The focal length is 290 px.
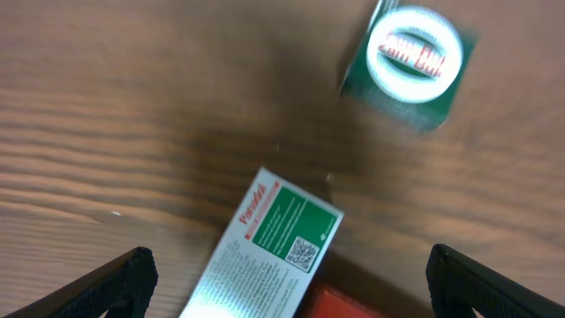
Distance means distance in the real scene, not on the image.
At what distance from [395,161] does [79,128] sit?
0.21 meters

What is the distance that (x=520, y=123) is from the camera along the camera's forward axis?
193 millimetres

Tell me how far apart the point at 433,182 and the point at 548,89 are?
110mm

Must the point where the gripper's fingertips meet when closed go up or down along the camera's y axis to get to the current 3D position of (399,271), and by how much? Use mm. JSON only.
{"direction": "down", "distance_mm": 34}

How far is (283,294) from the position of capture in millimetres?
144

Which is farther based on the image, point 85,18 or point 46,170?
point 85,18

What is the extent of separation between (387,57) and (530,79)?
4.52 inches

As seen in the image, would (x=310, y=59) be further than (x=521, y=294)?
Yes

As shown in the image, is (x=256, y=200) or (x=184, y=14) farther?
(x=184, y=14)

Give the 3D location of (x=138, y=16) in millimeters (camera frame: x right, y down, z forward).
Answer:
(-105, -102, 203)

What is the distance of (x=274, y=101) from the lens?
192 mm

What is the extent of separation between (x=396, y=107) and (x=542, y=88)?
11.5cm

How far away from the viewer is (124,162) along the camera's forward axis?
181mm

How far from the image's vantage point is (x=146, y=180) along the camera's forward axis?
0.18m

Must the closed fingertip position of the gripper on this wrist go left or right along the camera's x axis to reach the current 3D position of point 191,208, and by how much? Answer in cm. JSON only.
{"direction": "left", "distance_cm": 5.7}

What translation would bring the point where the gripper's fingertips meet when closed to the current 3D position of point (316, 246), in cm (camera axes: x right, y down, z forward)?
(1.8, 1.2, 5.5)

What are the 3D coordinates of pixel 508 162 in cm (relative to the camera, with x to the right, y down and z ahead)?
(14.8, 0.1, 18.7)

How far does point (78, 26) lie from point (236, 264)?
0.652 feet

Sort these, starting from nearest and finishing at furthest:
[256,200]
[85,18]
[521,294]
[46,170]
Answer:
[521,294], [256,200], [46,170], [85,18]

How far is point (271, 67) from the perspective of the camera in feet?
0.65

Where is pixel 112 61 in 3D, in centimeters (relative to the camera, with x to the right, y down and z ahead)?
(-11.8, -6.8, 19.5)

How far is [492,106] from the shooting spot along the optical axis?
0.19 m

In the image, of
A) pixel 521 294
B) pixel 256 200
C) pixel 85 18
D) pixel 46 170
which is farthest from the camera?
pixel 85 18

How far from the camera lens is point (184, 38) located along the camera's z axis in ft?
0.66

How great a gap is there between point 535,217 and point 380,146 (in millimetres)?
107

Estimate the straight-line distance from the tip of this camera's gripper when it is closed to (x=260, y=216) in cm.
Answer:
5.8

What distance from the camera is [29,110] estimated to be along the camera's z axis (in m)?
0.19
